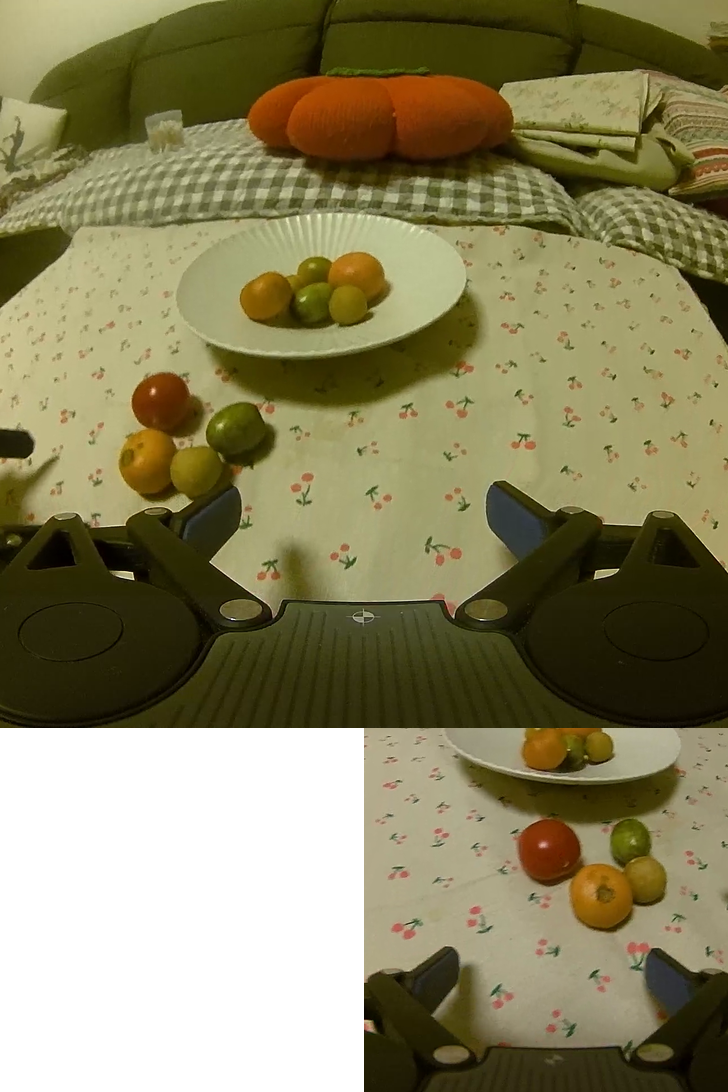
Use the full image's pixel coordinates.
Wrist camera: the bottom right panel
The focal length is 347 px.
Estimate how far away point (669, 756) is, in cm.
26.0
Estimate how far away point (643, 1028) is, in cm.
14.7
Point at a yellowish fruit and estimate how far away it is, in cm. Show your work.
Position in the image: (644, 878)
Edge pixels: (639, 857), (655, 903)
Size in the image = √((655 − 639)² + (903 − 857)²) = 49 px
Physical size ≈ 2.8 cm
Distance = focal length × physical size / size in the image = 347 × 2.8 / 49 = 19.8 cm
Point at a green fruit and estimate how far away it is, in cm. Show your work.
Position in the image: (631, 840)
Edge pixels: (610, 849), (649, 831)
Size in the image = √((649 − 610)² + (849 − 831)²) = 43 px
Physical size ≈ 2.7 cm
Distance = focal length × physical size / size in the image = 347 × 2.7 / 43 = 21.8 cm
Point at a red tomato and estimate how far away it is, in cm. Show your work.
Position in the image: (549, 850)
Edge pixels: (533, 823), (564, 878)
Size in the image = √((564 − 533)² + (878 − 823)²) = 63 px
Physical size ≈ 3.7 cm
Distance = focal length × physical size / size in the image = 347 × 3.7 / 63 = 20.4 cm
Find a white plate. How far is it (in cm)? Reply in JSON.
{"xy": [483, 740], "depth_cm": 28.8}
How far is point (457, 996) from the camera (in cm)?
15.5
